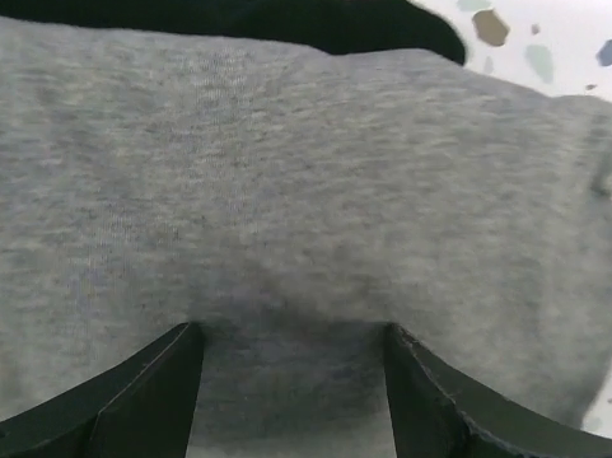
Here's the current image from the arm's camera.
**Question:** For this image, is pixel (18, 321) less than 5.7 cm away from the camera?
[A] Yes
[B] No
**Answer:** [B]

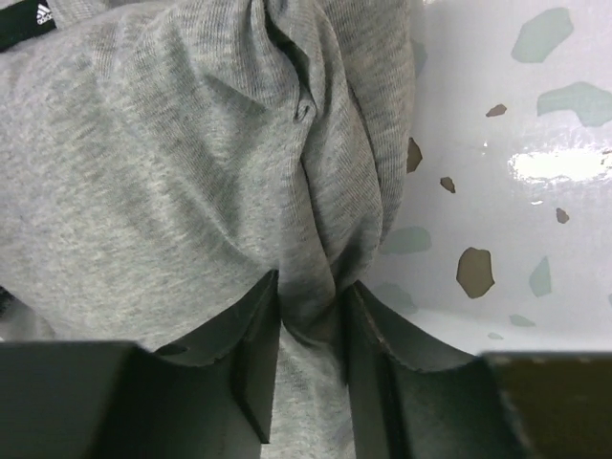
**Question:** For this image, is pixel (282, 301) less than 30 cm away from the camera?
[A] No
[B] Yes
**Answer:** [B]

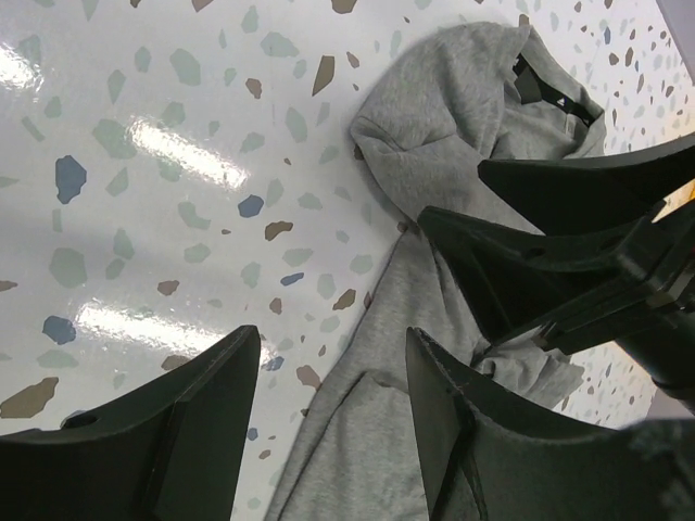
**Question:** For this image, is pixel (656, 198) less than 14 cm away from the camera?
[A] No
[B] Yes
**Answer:** [A]

